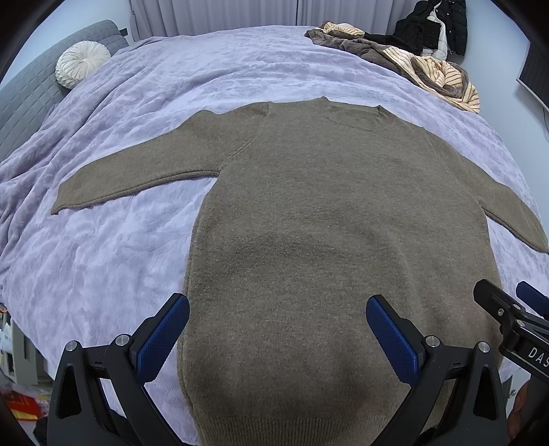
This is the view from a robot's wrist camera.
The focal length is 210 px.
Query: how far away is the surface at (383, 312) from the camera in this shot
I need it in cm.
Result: 8.8 cm
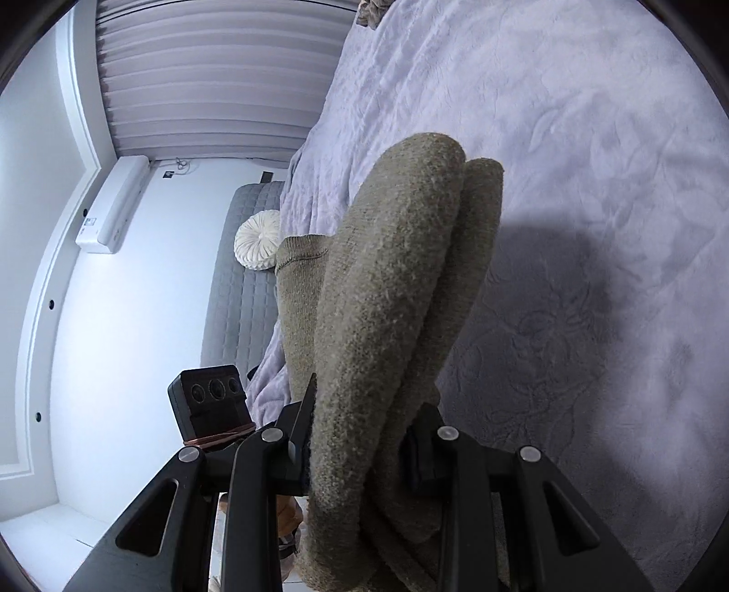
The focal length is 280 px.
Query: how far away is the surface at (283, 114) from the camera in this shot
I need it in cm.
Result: 164.2 cm
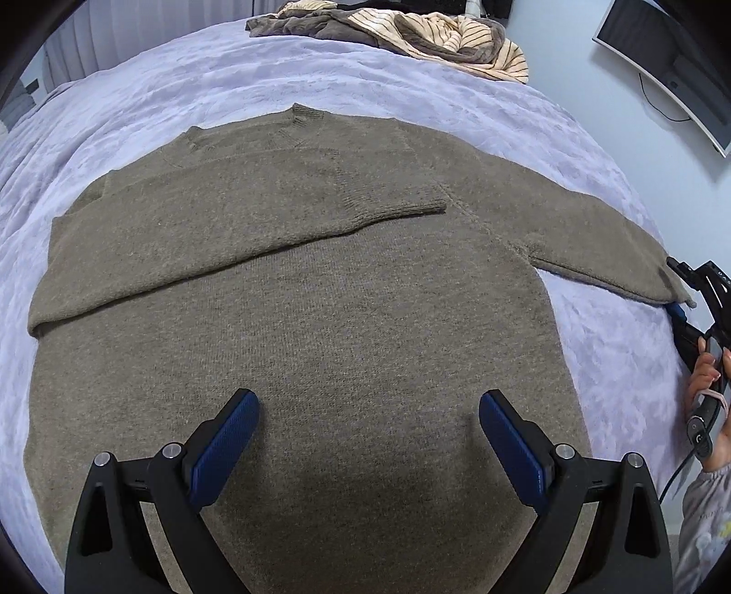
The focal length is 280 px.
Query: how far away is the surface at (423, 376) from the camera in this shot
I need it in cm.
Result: 14.2 cm
